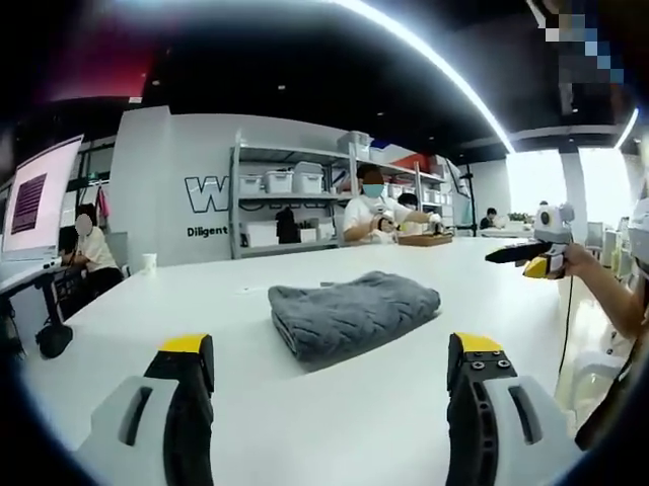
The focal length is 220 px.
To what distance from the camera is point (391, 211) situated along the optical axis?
1628 millimetres

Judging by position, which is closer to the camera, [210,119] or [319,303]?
[319,303]

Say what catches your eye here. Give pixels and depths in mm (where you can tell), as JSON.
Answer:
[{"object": "white table", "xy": [304, 425], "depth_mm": 123}, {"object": "lit monitor", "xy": [35, 197]}, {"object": "grey towel", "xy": [353, 314], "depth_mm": 261}]

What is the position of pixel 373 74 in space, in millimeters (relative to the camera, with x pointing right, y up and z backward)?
(567, 2101, -2036)

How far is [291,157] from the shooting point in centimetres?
262.5

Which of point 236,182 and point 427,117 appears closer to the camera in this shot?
point 236,182

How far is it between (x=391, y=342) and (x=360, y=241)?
1335 mm

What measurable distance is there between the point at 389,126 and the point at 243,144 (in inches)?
103.43

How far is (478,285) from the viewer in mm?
414

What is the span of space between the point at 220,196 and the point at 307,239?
1279 millimetres

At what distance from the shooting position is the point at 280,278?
623 mm

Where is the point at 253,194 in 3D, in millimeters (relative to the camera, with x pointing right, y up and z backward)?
(-811, 514, -2183)

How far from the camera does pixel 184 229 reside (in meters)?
2.219

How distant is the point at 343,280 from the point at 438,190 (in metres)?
4.620

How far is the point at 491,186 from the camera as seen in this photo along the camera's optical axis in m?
4.193

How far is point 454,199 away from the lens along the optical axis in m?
4.294

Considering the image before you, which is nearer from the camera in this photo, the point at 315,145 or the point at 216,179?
the point at 216,179

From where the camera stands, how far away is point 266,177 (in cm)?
226.4
